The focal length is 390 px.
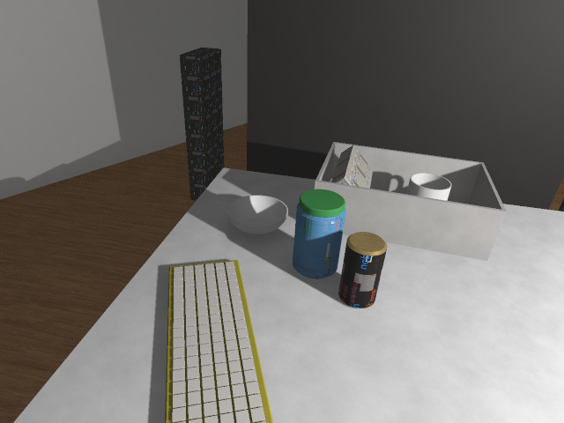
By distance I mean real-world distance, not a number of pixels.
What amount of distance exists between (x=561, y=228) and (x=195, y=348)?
0.91 meters

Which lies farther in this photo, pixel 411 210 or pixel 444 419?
pixel 411 210

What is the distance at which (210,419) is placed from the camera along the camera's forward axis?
478mm

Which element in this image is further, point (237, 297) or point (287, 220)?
point (287, 220)

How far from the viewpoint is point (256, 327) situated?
0.63 meters

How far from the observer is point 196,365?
0.54m

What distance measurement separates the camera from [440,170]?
39.75 inches

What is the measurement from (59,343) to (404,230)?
4.609ft

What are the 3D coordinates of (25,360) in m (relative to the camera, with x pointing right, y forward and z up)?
(-0.949, 1.446, -0.554)

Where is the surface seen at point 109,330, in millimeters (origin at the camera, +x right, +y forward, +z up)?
(-270, 611, -186)

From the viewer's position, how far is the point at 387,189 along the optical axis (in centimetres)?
107.3

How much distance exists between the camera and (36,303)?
169.7 centimetres

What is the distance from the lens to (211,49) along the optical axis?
7.577ft

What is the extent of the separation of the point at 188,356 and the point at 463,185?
2.639 ft

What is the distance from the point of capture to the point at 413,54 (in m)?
1.19

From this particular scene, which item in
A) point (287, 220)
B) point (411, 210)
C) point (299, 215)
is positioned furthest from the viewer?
point (287, 220)

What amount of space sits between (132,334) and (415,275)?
0.52m

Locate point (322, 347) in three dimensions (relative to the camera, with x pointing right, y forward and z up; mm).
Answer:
(63, 602, -210)

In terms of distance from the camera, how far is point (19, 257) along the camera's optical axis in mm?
1960

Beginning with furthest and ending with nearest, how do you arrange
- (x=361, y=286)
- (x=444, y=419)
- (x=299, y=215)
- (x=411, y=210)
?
(x=411, y=210) → (x=299, y=215) → (x=361, y=286) → (x=444, y=419)

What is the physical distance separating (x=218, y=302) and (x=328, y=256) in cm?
21.1

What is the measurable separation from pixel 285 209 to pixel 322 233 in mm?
215
